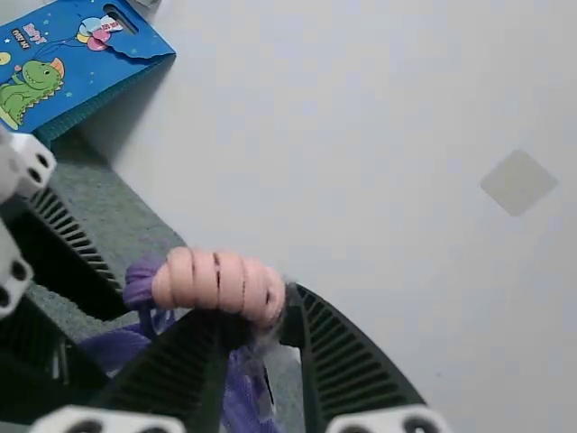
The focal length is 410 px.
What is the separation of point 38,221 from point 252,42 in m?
0.49

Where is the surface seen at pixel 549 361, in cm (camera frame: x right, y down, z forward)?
(28.0, 16.0, 45.1)

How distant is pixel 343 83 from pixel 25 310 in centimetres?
45.8

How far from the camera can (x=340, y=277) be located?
54.1 centimetres

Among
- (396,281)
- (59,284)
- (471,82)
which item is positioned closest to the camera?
(59,284)

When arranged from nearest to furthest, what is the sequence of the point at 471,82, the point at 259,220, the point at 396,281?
1. the point at 471,82
2. the point at 396,281
3. the point at 259,220

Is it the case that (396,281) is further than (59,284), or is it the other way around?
(396,281)

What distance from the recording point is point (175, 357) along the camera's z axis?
0.09m

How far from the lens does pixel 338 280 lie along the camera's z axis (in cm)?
54.3

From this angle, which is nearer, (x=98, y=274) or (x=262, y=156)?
(x=98, y=274)

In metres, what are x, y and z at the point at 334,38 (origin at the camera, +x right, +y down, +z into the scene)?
(0.047, -0.222, 0.508)

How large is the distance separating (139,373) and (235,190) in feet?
1.70

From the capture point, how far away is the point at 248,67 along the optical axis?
0.56 m

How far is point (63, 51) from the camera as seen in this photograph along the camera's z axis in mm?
556

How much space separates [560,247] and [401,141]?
206mm

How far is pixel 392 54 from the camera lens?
481mm

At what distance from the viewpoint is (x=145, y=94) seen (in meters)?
0.64

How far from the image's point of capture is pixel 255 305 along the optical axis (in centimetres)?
10.2

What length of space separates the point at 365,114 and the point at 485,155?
0.481 ft

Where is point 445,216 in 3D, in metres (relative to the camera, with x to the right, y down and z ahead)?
(0.175, -0.001, 0.480)

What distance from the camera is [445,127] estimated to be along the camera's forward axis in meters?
0.47

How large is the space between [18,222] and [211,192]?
19.09 inches

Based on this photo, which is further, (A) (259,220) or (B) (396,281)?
(A) (259,220)
